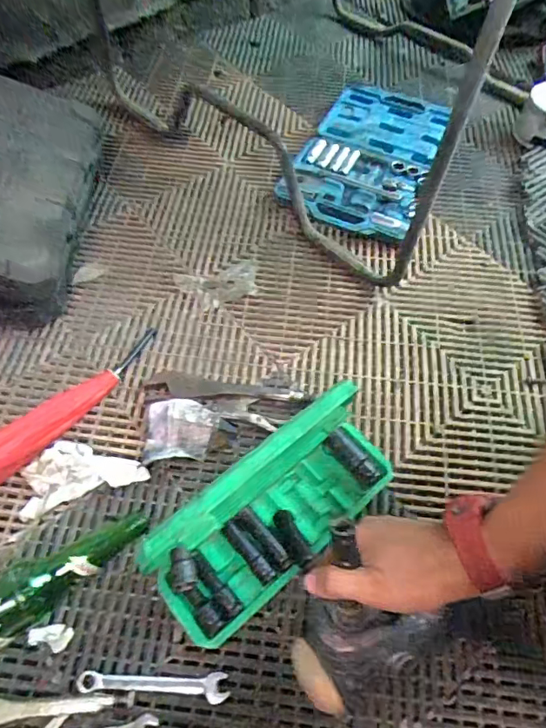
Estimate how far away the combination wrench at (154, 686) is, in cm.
49.2
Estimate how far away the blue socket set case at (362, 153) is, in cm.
90.3
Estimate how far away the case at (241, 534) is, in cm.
52.4
